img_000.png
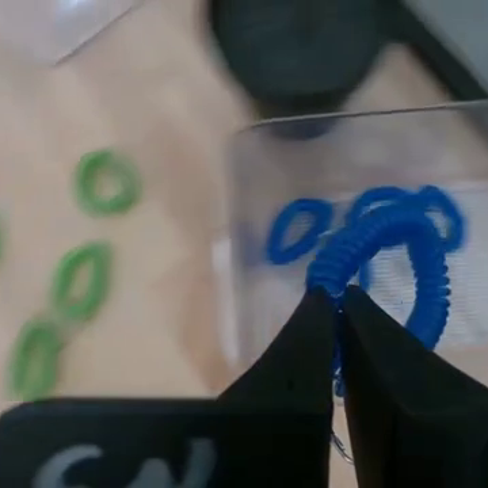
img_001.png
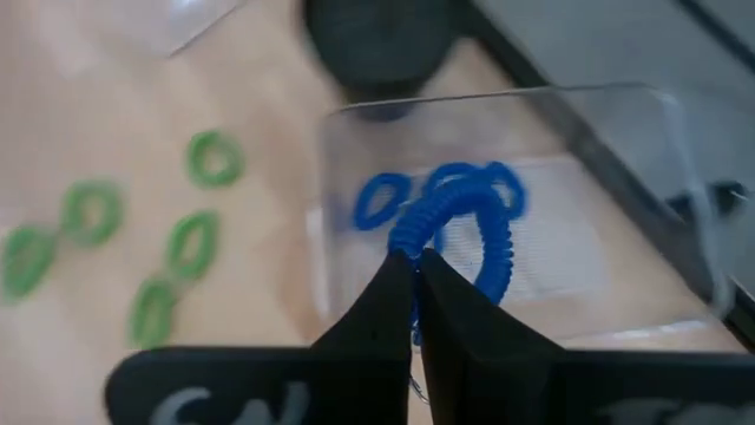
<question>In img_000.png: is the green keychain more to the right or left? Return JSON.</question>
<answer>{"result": "left"}</answer>
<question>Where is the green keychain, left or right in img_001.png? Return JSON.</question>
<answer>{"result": "left"}</answer>
